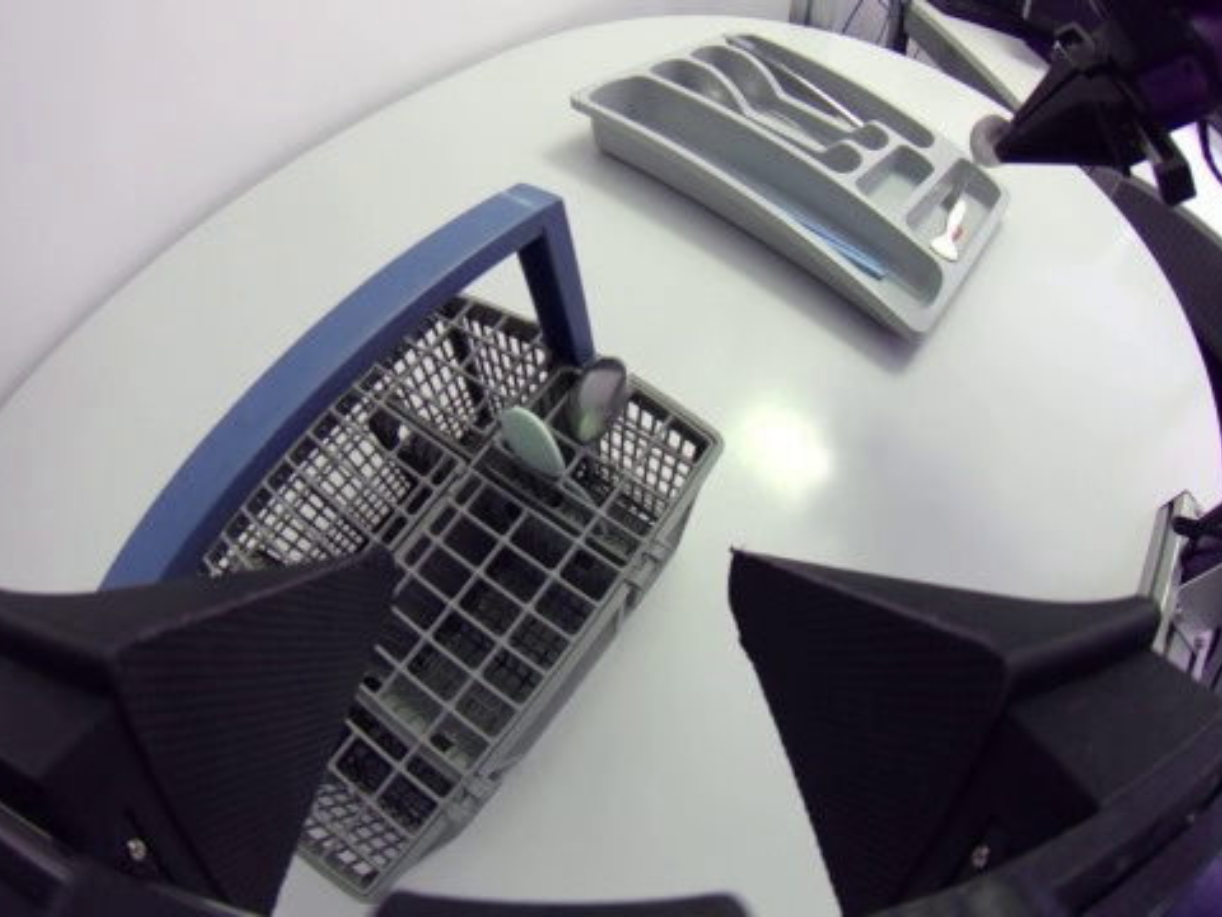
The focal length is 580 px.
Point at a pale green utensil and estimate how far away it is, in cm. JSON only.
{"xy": [530, 439], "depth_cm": 19.4}
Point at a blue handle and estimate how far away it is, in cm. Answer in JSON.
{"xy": [360, 357], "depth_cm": 12.4}
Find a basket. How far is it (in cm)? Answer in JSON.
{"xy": [507, 599], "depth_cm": 19.0}
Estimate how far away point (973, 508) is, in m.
0.30
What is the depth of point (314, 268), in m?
0.46
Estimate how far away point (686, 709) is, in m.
0.27
